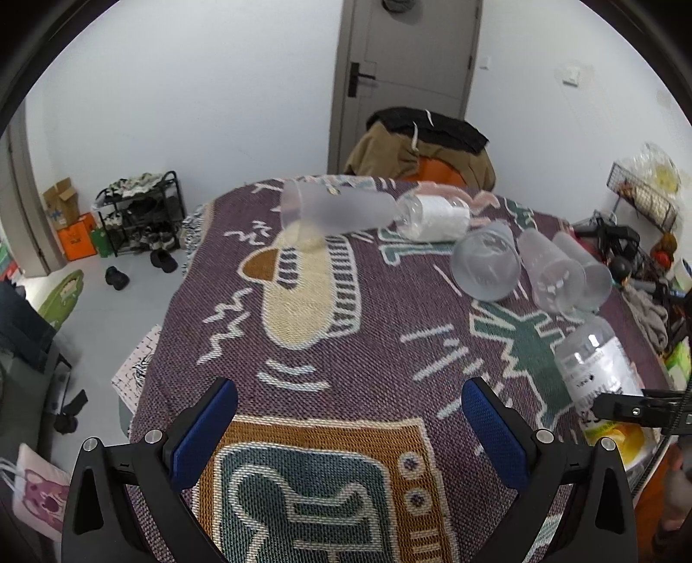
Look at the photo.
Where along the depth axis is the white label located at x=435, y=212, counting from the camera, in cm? 34.1 centimeters
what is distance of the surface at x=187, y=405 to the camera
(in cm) 17.9 centimeters
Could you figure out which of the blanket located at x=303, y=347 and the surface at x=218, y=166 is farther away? the surface at x=218, y=166
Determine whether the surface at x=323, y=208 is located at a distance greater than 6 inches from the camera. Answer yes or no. yes
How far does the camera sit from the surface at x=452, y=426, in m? 0.191 meters
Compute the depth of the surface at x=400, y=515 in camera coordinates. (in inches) 5.5 inches
